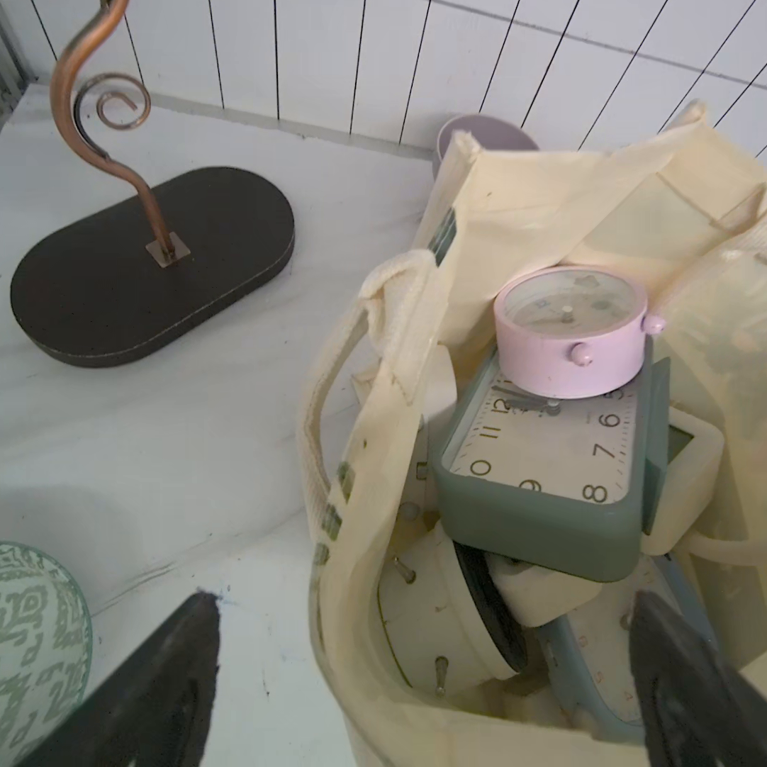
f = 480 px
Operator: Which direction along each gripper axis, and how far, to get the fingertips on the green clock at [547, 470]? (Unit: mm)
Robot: 62 mm right, then 60 mm down, then 109 mm forward
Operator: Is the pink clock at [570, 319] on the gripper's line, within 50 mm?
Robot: No
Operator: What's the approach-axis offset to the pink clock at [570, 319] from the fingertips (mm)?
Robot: 166 mm
